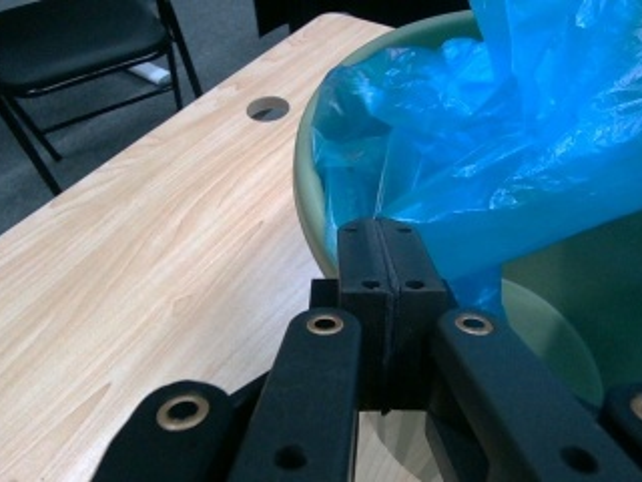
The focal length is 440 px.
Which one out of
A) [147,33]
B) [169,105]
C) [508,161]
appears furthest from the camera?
[169,105]

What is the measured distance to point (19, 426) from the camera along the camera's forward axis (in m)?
0.29

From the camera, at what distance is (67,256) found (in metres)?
0.38

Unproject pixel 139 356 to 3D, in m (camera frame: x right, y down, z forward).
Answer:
(-0.132, 0.084, 0.320)

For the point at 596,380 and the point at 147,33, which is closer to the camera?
the point at 596,380

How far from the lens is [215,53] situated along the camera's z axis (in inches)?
69.86

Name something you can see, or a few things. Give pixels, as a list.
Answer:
- blue film [552,131]

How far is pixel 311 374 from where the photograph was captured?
0.202ft

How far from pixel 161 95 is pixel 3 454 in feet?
5.00

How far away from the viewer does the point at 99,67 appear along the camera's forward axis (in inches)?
38.25

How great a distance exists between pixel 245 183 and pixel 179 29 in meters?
0.81

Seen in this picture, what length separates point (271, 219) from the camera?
398mm

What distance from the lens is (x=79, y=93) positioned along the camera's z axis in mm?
1603

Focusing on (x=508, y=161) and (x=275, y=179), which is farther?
(x=275, y=179)

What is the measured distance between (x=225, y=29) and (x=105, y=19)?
0.94 metres

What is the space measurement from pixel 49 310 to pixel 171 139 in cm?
21.6

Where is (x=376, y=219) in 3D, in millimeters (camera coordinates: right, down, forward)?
(15, -6, 117)

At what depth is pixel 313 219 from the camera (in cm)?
12.6
